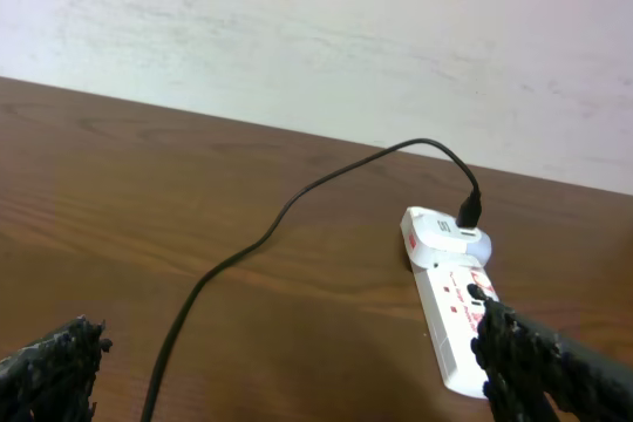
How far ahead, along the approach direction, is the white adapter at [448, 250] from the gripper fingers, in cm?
21.3
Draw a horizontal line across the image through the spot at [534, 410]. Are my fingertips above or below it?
Above
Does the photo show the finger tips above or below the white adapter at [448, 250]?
Below
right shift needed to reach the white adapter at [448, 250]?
Yep
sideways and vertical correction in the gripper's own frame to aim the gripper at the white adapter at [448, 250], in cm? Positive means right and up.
[14.7, -9.7]
